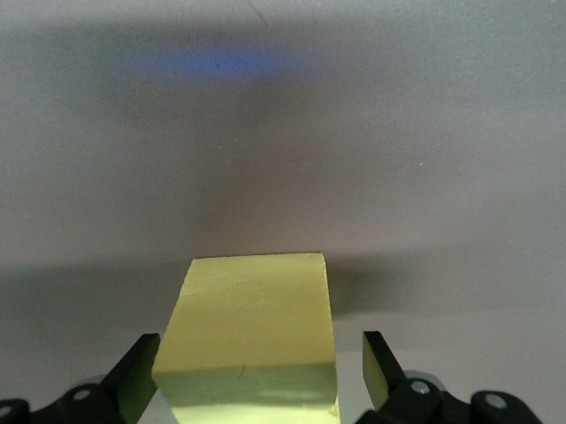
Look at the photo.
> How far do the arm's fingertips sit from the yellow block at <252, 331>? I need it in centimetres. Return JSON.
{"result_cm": 4.7}
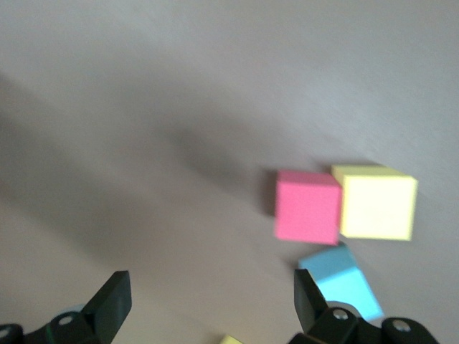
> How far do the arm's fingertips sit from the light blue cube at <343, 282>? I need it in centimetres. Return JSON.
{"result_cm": 18.0}
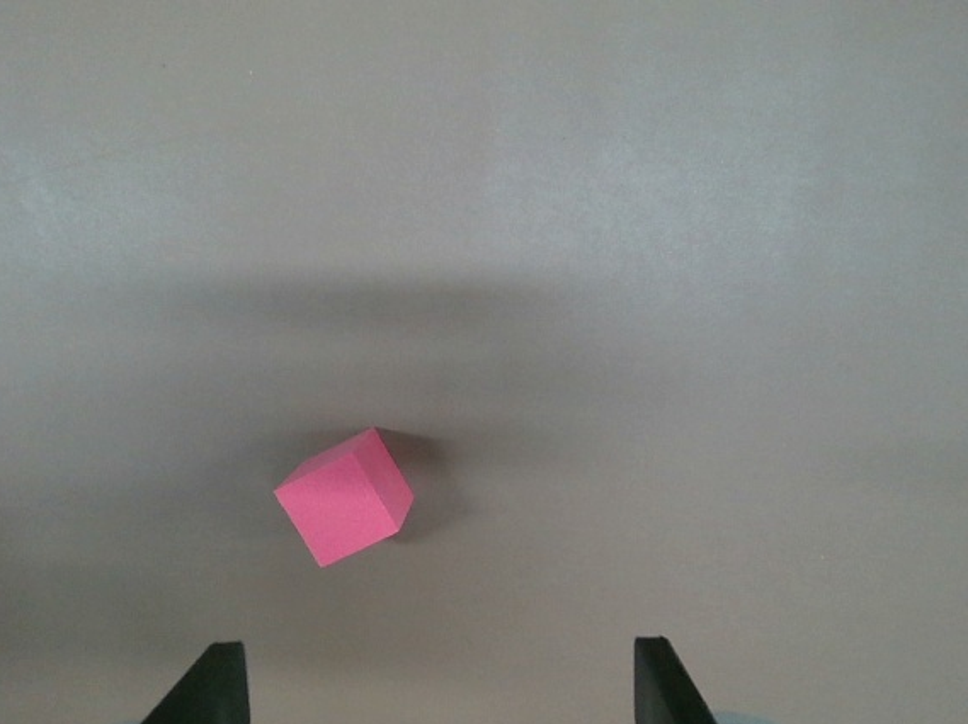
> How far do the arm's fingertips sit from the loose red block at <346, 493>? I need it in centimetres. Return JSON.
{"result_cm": 26.2}
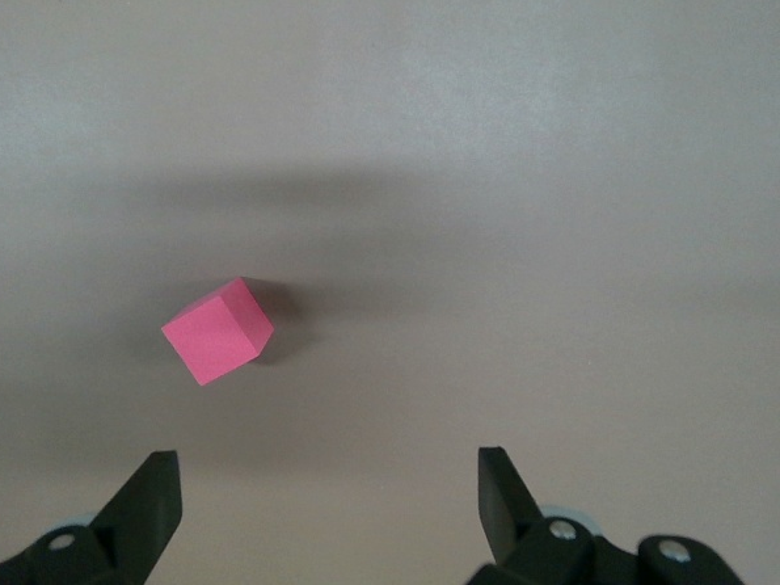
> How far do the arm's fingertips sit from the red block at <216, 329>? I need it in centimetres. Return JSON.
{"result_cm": 27.2}
